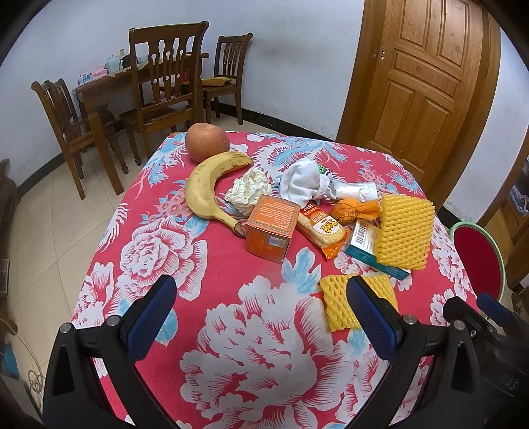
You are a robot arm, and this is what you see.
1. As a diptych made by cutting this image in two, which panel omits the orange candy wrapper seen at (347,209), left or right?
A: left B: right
A: left
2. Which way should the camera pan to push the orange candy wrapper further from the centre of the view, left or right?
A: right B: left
B: left
